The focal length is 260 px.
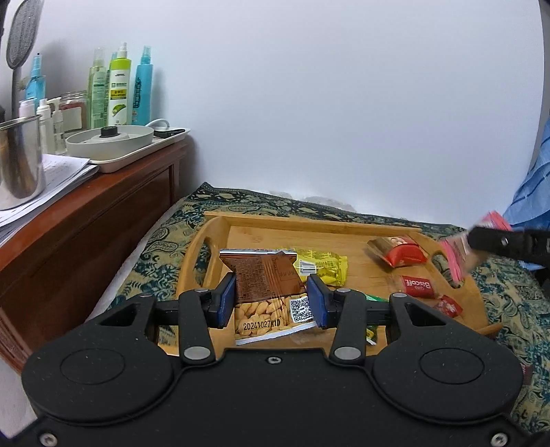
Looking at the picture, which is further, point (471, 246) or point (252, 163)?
point (252, 163)

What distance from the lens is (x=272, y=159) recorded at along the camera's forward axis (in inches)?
22.63

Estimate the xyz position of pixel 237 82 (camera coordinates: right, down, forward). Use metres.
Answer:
(-0.082, -0.295, 0.505)

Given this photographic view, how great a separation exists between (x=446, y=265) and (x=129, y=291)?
0.428 metres

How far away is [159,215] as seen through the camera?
1.490 ft

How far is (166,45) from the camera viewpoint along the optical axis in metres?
0.466

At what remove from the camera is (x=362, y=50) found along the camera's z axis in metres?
0.452

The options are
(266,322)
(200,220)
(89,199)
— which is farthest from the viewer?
(200,220)

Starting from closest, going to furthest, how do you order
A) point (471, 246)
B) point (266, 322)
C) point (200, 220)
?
1. point (266, 322)
2. point (471, 246)
3. point (200, 220)

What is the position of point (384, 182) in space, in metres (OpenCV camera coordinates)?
(0.266, -0.083, 0.577)

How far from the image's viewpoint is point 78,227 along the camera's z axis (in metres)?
0.215

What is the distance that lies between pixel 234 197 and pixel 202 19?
1.399 feet

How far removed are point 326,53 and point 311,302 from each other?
1.736ft

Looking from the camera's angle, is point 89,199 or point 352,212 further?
point 352,212

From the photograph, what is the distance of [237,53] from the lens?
1.559ft

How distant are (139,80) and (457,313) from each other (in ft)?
2.245

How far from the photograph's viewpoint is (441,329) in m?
0.061

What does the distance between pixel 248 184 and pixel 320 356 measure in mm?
559

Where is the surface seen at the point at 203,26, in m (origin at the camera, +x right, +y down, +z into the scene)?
(-0.160, -0.431, 0.447)

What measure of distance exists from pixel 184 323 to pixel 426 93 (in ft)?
2.116

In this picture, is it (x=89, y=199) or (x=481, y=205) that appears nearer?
(x=89, y=199)

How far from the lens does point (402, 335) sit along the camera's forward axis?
0.208 ft

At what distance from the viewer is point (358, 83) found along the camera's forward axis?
19.20 inches
